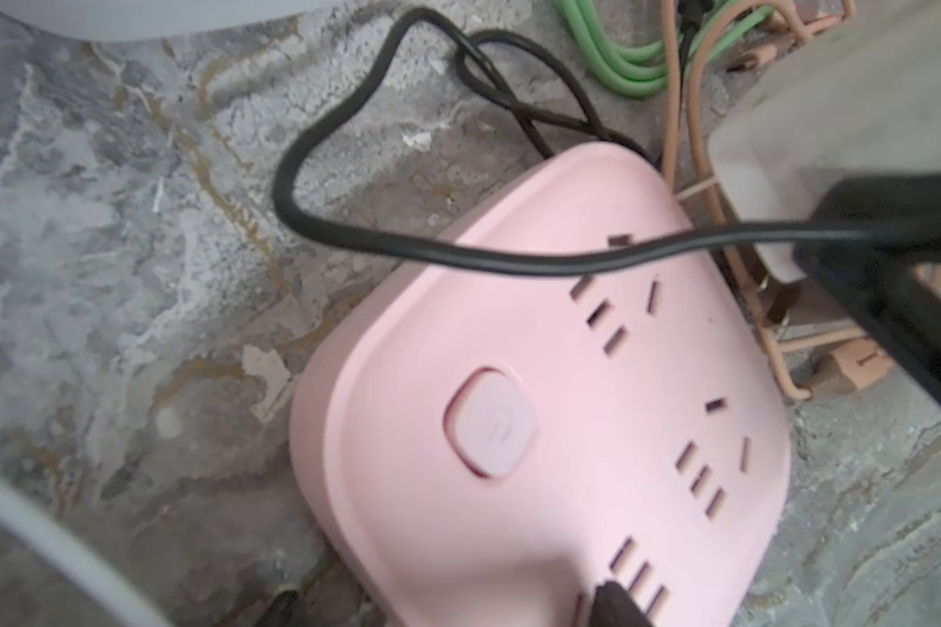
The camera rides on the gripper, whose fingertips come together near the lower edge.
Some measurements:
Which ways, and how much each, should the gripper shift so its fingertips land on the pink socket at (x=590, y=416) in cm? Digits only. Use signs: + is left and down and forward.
[-2.8, -2.5, 2.1]
